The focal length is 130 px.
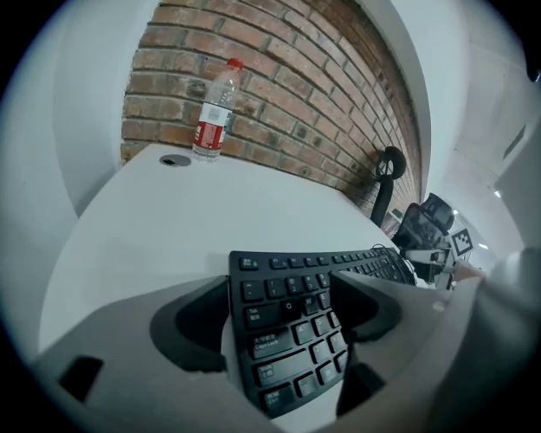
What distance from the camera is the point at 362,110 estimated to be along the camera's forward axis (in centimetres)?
36.3

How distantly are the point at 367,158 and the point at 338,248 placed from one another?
0.630 metres

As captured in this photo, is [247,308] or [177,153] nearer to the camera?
[247,308]

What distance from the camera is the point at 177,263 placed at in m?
0.106

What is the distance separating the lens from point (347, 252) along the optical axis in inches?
5.85

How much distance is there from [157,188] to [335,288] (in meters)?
0.245

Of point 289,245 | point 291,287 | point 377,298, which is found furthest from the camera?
point 289,245

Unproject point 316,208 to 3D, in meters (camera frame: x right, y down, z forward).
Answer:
(0.118, -0.021, 0.325)

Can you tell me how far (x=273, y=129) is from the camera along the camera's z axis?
34.2cm

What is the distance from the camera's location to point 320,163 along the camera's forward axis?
1.593 feet

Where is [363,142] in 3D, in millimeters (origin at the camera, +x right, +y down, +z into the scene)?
(429, -345, 478)

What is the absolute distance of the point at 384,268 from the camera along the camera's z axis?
154mm

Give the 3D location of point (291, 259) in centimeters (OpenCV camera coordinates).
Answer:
(2.0, 4.1, 12.2)

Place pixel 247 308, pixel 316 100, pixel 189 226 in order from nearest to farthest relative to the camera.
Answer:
pixel 247 308
pixel 189 226
pixel 316 100

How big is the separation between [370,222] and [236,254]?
0.575m

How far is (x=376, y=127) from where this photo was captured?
0.437 meters

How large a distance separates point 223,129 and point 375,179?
94.8 cm

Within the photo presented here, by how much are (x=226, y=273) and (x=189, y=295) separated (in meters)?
0.067

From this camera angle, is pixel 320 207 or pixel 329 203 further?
pixel 329 203

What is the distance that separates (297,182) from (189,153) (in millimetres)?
330

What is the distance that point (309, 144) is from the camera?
411 mm

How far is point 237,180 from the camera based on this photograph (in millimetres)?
270

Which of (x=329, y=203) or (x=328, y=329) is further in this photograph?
(x=329, y=203)
